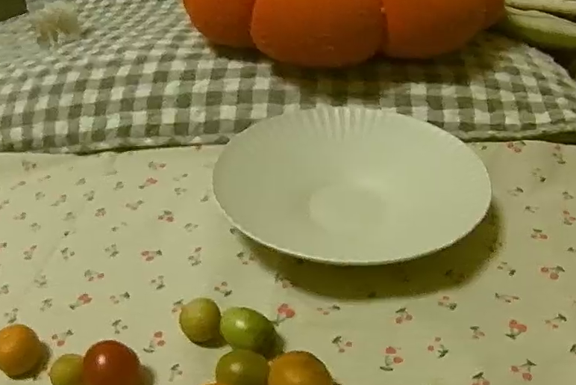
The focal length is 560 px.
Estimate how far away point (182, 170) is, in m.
0.516
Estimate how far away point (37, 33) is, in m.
0.687
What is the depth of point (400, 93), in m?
0.506
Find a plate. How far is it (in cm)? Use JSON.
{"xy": [351, 186], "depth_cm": 45.5}
